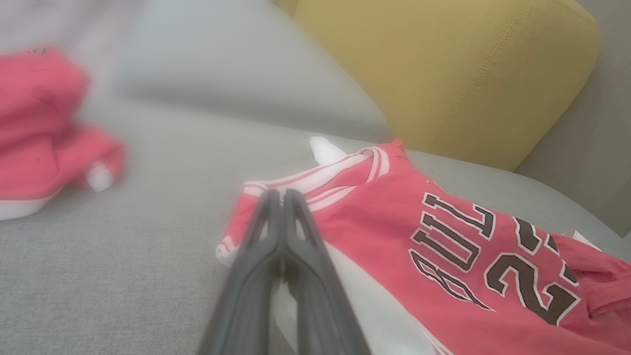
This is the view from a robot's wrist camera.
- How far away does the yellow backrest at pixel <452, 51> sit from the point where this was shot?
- 65.6cm
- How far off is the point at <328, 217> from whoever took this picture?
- 24.7cm
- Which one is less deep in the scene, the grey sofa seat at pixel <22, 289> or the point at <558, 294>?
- the grey sofa seat at pixel <22, 289>
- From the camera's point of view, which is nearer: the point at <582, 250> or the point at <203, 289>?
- the point at <203, 289>
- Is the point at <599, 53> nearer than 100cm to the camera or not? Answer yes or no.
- yes
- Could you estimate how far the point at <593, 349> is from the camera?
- 24.0cm
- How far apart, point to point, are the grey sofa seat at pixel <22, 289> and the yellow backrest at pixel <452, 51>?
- 72.6cm
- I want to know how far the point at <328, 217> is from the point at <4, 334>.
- 19.6cm
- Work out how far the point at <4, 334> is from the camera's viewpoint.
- 12.9cm
